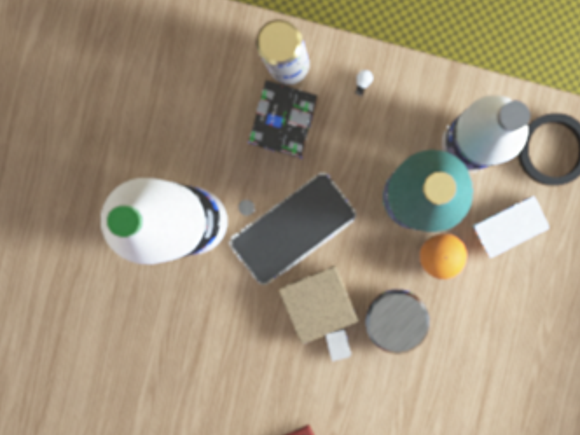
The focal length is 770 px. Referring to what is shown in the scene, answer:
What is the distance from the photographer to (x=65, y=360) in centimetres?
107.8

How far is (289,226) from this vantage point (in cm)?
104.6

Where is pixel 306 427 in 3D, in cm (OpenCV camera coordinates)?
(2.2, 28.1, 104.0)

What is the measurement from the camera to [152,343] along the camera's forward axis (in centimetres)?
106.9

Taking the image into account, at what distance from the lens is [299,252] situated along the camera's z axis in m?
1.045

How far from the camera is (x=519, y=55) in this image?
1641mm

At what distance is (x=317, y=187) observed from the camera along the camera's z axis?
3.424 ft

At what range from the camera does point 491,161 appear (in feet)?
2.782

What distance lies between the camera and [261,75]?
105.8 cm

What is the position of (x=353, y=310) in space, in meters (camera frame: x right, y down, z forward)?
(0.085, 0.124, 1.033)
